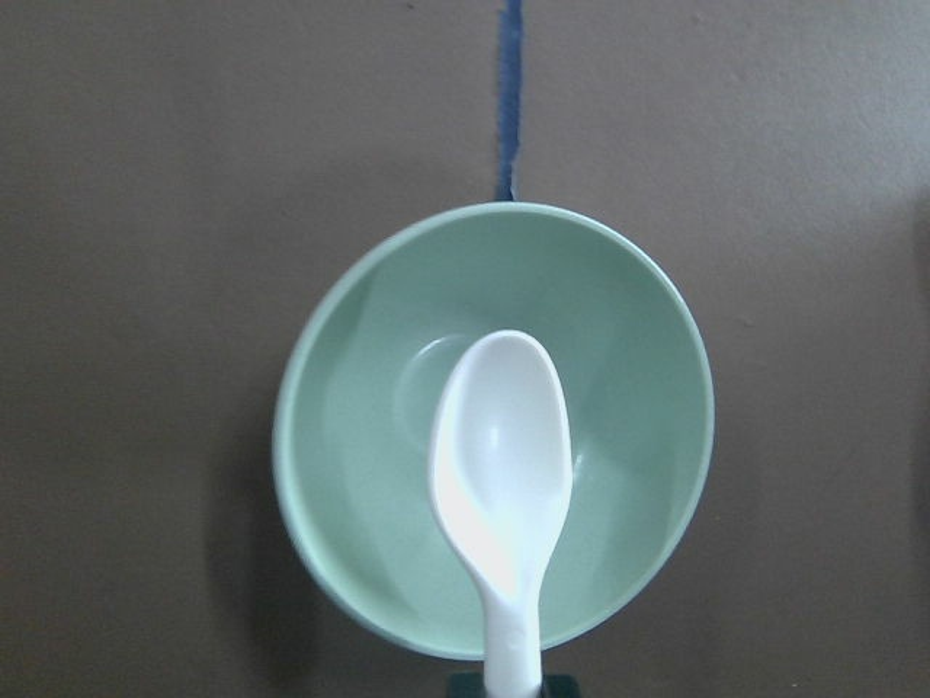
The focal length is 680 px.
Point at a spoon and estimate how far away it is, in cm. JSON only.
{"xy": [502, 450], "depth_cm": 15.3}
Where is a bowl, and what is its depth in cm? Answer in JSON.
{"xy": [541, 269], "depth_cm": 22.8}
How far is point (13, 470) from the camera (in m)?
0.21
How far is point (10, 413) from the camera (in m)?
0.21
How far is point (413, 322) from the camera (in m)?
0.23
